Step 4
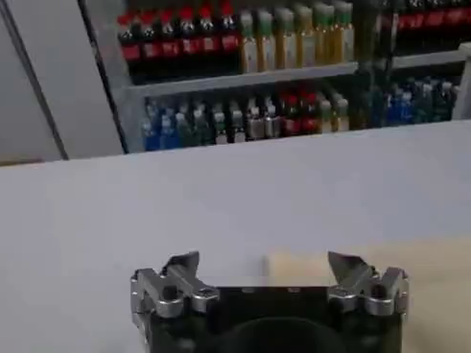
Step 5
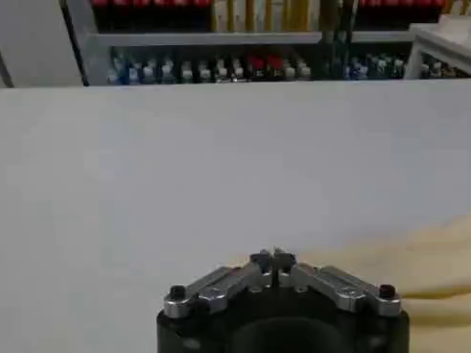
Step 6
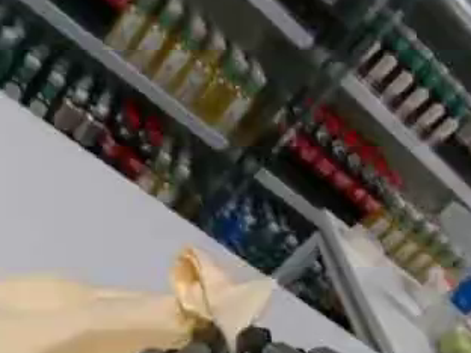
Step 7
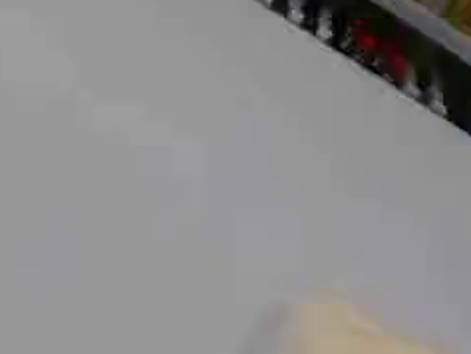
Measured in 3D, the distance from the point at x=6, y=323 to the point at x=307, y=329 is 12.9 cm.
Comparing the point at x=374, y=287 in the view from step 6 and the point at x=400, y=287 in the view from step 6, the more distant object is the point at x=400, y=287 in the view from step 6.
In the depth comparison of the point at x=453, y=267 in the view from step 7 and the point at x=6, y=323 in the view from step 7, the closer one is the point at x=6, y=323 in the view from step 7.
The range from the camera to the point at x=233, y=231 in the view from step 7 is 31.3 cm.
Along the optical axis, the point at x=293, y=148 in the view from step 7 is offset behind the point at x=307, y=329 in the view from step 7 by 12.7 cm.
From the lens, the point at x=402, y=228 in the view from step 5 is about 28.4 cm away.
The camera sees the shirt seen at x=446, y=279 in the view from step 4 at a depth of 25.6 cm.
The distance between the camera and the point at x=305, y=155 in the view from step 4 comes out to 46.1 cm.
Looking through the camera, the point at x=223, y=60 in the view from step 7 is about 45.6 cm away.
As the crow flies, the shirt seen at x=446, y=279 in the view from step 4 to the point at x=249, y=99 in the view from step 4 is 121.5 cm.
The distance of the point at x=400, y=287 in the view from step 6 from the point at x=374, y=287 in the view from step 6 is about 21.5 cm.
